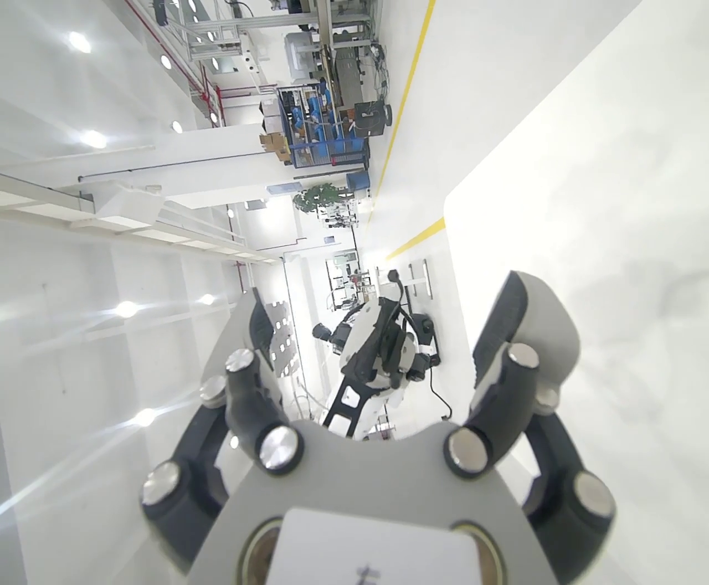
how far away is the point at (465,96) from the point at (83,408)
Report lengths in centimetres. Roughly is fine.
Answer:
About 556 centimetres, straight-line.
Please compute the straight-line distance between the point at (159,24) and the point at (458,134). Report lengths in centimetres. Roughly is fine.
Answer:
About 316 centimetres, straight-line.
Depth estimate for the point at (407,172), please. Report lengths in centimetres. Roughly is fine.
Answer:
It's 289 centimetres away.
